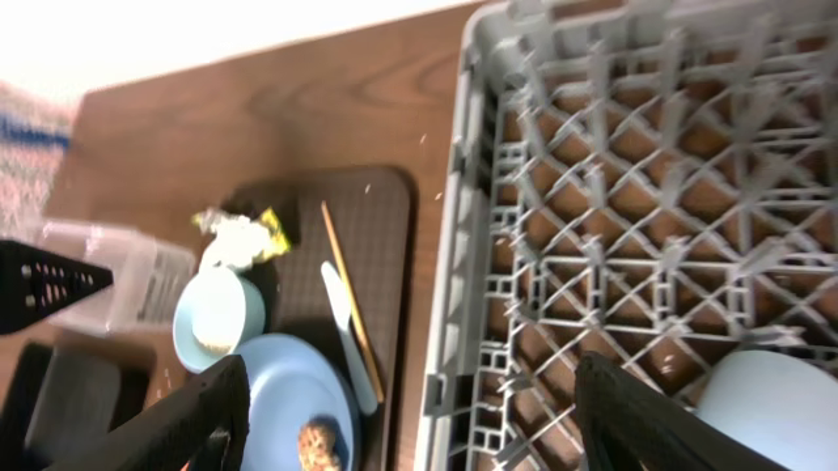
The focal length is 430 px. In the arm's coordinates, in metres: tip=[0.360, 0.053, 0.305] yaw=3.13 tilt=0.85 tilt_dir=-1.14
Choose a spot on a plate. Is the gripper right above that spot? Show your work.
Plate: at (301, 394)
Going straight down, the gripper lands at: (573, 377)
Gap right in the picture ≈ -0.286 m
Gap up in the picture ≈ -0.021 m
Picture right, in the arm's axes = (cos(yaw), sin(yaw)) = (cos(3.13), sin(3.13)) = (-1.000, 0.012)
Picture up, in the arm's axes = (-sin(yaw), cos(yaw)) = (-0.012, -1.000)
Move = gap right × picture right + gap up × picture up = -0.286 × (-1.000, 0.012) + (-0.021) × (-0.012, -1.000) = (0.286, 0.018) m
New position = tip + move = (0.360, 0.053) + (0.286, 0.018) = (0.646, 0.071) m
Distance to move = √(0.286² + 0.018²) = 0.287 m
Lined up (within 0.02 m)? 0.287 ≥ 0.02, so no
